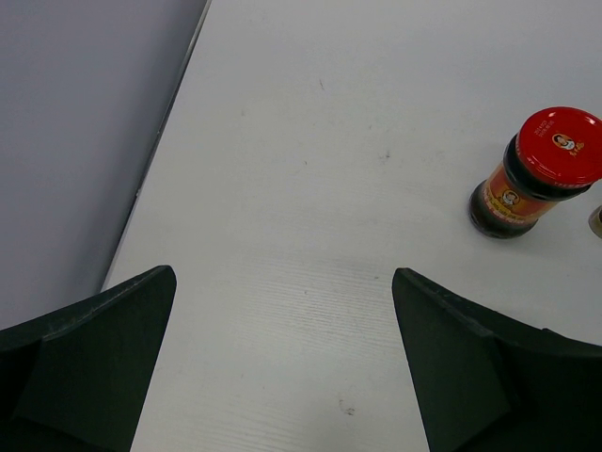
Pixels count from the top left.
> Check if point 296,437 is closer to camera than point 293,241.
Yes.
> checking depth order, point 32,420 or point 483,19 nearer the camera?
Point 32,420.
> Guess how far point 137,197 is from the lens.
About 45.5 cm.
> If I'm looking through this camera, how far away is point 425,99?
About 44.5 cm.
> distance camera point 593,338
About 33.6 cm.
